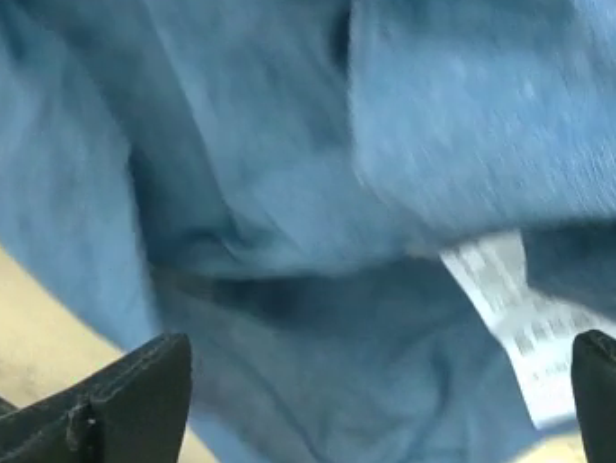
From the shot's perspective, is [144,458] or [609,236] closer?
[144,458]

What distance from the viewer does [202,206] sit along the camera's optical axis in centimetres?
25.6

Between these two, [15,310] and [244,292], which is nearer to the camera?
[244,292]

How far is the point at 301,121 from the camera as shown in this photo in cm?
22.7

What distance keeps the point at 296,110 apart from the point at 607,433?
14.3cm

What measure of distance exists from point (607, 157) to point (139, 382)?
0.11m

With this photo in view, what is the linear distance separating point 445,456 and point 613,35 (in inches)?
8.15

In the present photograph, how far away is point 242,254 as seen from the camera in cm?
24.7

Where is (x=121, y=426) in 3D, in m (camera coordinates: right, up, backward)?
(-0.029, -0.030, -0.112)

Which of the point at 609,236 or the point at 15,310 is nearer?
the point at 609,236

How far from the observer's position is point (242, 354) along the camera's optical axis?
1.036ft

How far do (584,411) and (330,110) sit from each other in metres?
0.12

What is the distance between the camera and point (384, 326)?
30.9 centimetres

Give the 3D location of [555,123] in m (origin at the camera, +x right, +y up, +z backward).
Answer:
(0.058, 0.025, -0.162)

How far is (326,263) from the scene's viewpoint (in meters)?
0.23

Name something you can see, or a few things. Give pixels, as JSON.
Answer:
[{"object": "white printed label", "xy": [526, 325]}]

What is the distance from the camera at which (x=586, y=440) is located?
0.431 feet

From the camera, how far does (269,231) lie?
23.6 cm
